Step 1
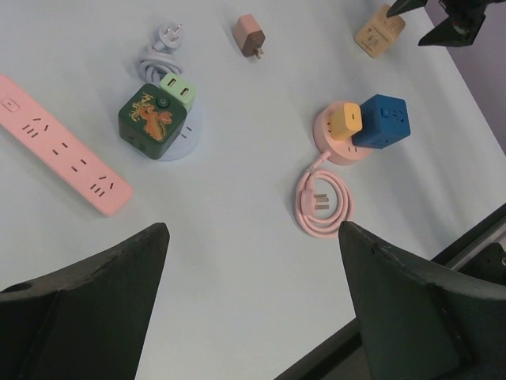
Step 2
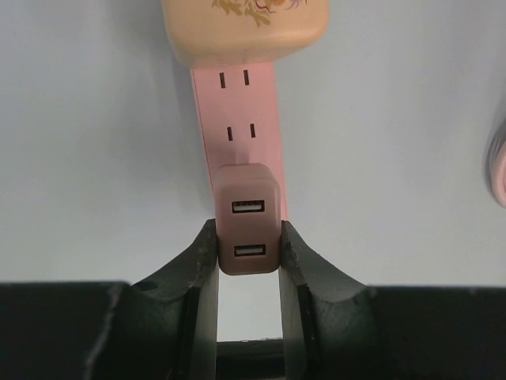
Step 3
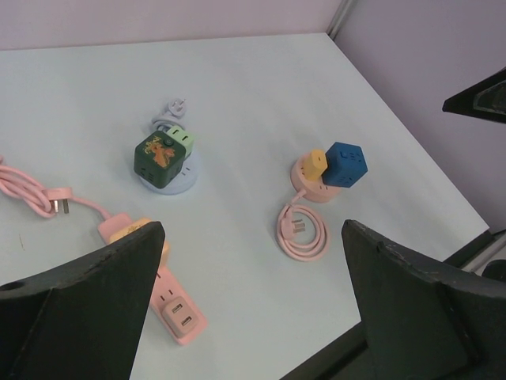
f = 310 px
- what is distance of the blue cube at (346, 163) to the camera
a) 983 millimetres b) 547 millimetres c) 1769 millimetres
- b
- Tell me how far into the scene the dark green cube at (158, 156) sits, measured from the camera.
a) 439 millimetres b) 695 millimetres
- a
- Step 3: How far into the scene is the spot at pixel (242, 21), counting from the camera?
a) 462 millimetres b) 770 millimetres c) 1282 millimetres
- b
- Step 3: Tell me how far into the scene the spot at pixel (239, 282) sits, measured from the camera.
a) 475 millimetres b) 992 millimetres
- a
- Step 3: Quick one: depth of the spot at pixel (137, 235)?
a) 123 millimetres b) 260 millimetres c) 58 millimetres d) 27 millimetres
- a
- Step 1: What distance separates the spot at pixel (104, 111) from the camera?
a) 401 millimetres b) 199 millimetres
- a
